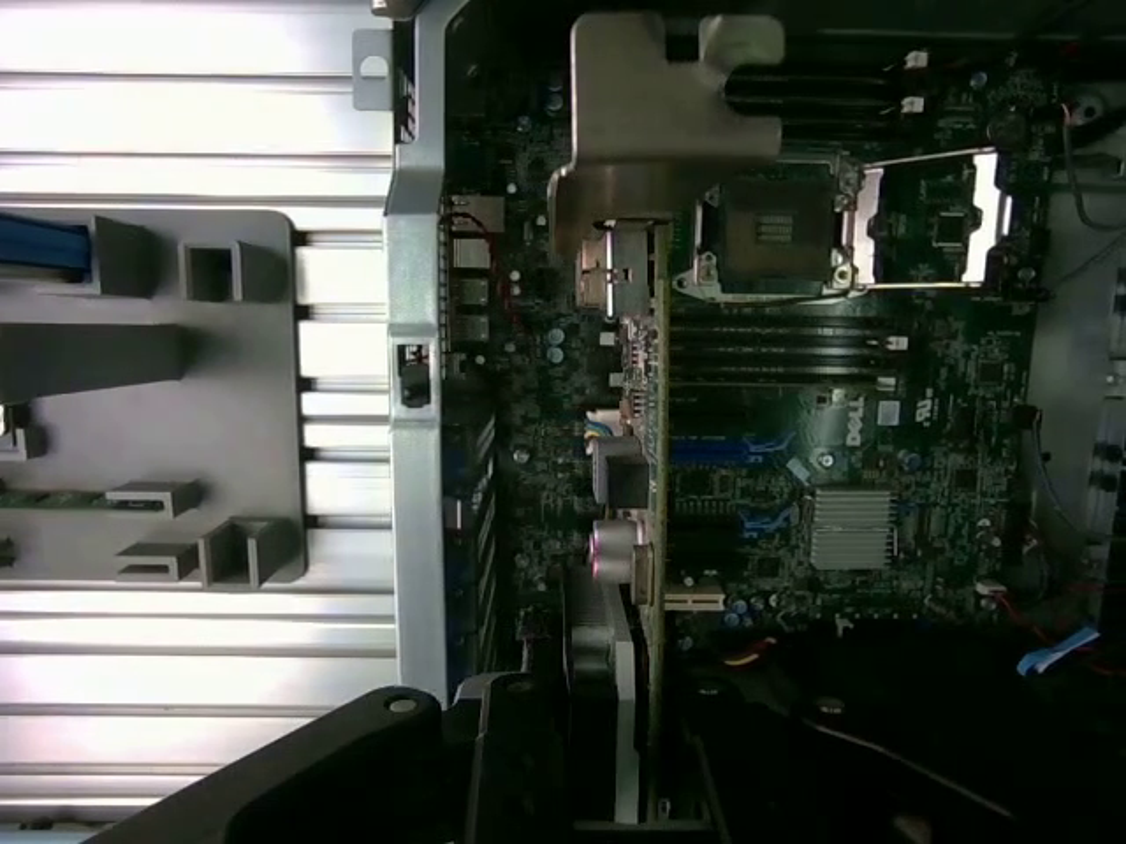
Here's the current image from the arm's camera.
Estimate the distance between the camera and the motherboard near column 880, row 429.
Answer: 37.4 cm
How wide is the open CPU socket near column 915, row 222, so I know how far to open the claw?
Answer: 7.1 cm
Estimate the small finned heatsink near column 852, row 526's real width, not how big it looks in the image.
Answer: 4.3 cm
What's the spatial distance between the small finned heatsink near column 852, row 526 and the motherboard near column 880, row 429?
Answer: 5.5 cm
